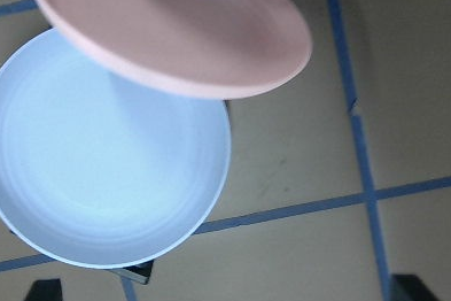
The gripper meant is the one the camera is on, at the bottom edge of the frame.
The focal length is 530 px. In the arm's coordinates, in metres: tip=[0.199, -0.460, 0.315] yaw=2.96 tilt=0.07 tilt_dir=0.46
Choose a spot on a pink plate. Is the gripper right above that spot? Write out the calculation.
Pink plate: at (183, 22)
Going straight down, the gripper lands at: (215, 115)
Error right in the picture ≈ -0.022 m
Error up in the picture ≈ 0.078 m
Picture right, in the arm's axes = (cos(yaw), sin(yaw)) = (cos(2.96), sin(2.96)) = (-0.984, 0.181)
Picture up, in the arm's axes = (-sin(yaw), cos(yaw)) = (-0.181, -0.984)
Move = error right · picture right + error up · picture up = -0.022 · (-0.984, 0.181) + 0.078 · (-0.181, -0.984) = (0.008, -0.081) m
New position = tip + move = (0.199, -0.460) + (0.008, -0.081) = (0.207, -0.541) m
Distance to move = √(0.008² + (-0.081)²) = 0.081 m
Lined up (within 0.02 m)? 0.081 ≥ 0.02, so no
